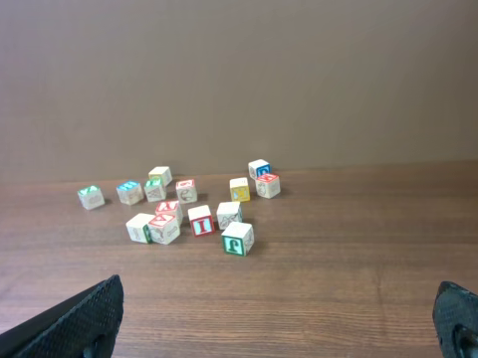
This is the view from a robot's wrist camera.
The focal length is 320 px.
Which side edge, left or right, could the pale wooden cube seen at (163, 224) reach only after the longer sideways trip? right
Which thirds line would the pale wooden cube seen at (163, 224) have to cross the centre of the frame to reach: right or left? right
